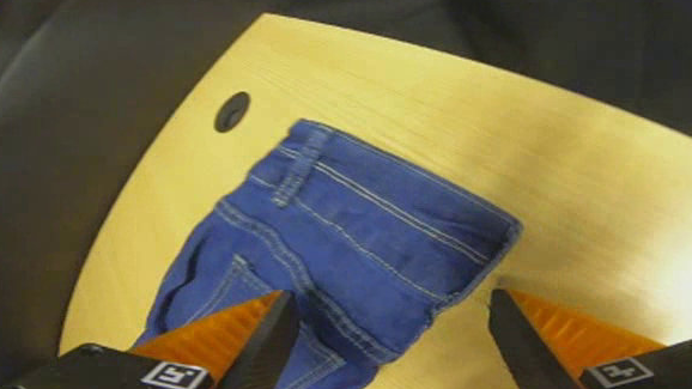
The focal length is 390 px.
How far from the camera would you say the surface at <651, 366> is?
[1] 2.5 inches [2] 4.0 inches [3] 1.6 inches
1
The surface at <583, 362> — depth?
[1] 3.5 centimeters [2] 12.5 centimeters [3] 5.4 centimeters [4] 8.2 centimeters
4
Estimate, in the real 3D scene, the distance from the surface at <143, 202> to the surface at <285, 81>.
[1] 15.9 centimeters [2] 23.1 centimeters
2
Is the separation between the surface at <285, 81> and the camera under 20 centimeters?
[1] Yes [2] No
2
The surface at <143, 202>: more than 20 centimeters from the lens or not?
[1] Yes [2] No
1
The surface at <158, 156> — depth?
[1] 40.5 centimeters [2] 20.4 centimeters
1
